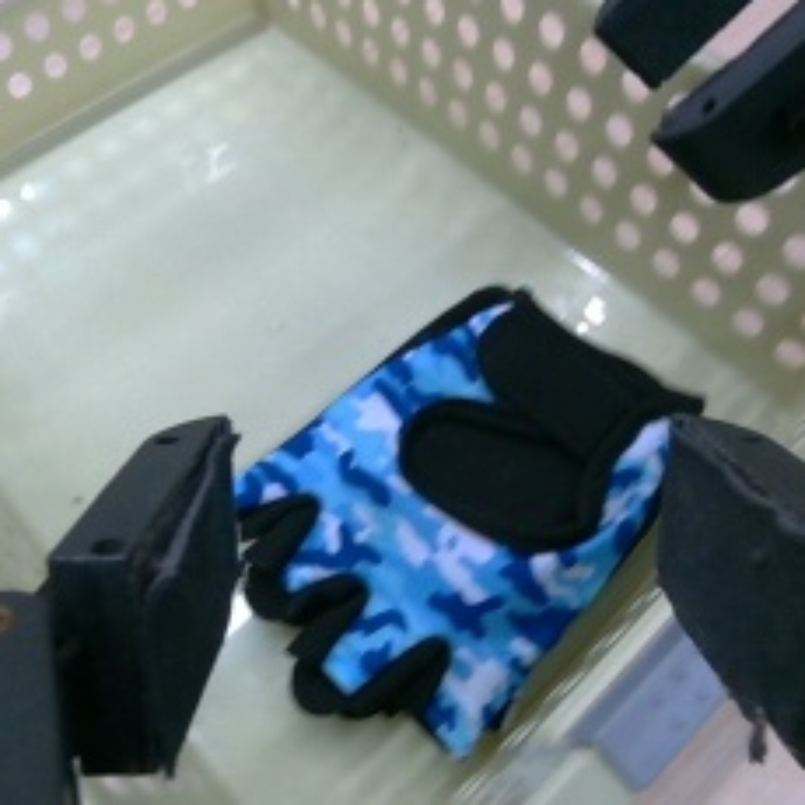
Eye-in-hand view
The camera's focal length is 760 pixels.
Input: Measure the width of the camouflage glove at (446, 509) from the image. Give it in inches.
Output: 3.3 in, roughly.
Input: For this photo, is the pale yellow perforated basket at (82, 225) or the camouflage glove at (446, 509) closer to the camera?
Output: The camouflage glove, it seems.
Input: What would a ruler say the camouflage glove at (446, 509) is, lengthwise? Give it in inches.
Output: Around 4.7 in, longest side.
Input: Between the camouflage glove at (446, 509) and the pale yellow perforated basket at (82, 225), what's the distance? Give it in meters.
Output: approx 0.173 m
